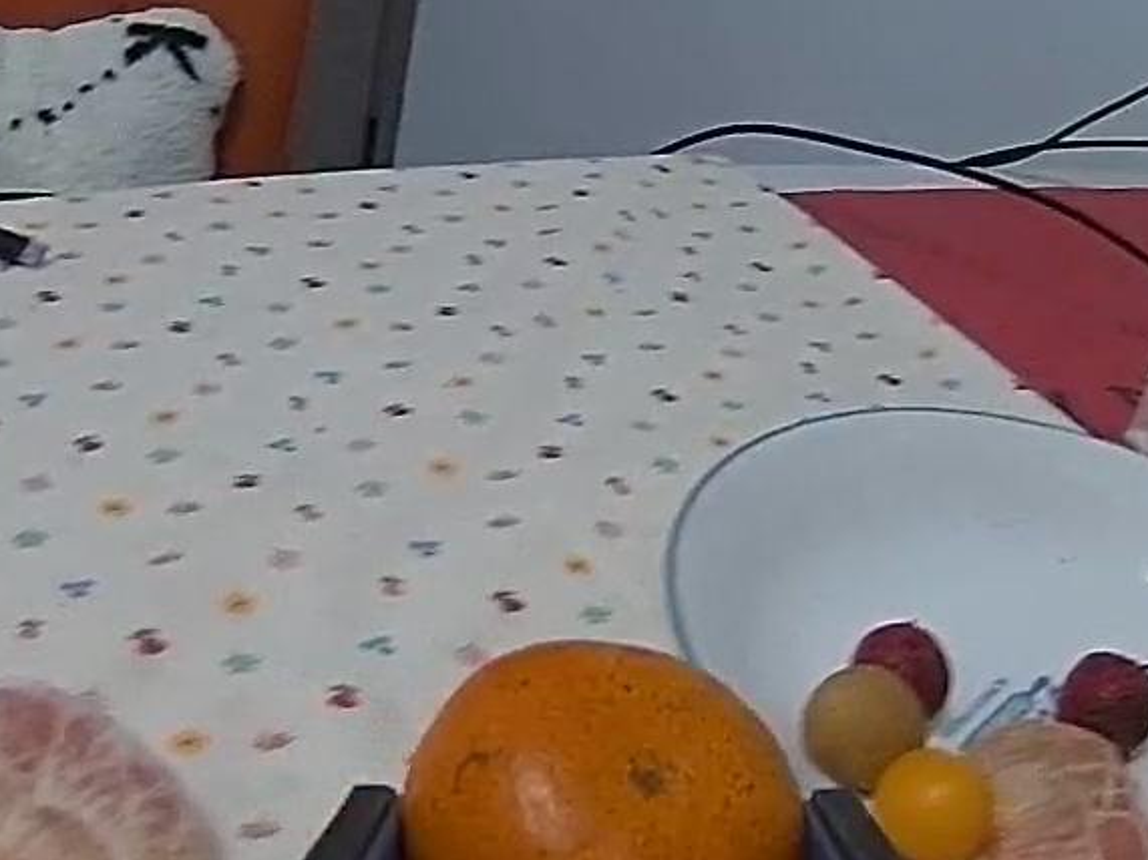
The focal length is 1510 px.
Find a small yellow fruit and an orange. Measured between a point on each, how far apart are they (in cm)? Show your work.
Small yellow fruit: at (933, 798), depth ≈ 29.0 cm
Orange: at (600, 808), depth ≈ 13.6 cm
Offset across the image ≈ 7.4 cm
Depth offset = 29.0 - 13.6 = 15.4 cm
Total distance = sqrt(offset across the image^2 + depth offset^2) = sqrt(7.4^2 + 15.4^2) = 17.1 cm
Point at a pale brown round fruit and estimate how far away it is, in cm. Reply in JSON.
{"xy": [867, 718], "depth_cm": 30.7}
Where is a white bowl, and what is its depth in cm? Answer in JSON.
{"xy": [1034, 545], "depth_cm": 39.7}
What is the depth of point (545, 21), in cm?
162.2
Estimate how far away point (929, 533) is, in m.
0.391
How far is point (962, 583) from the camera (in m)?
0.384
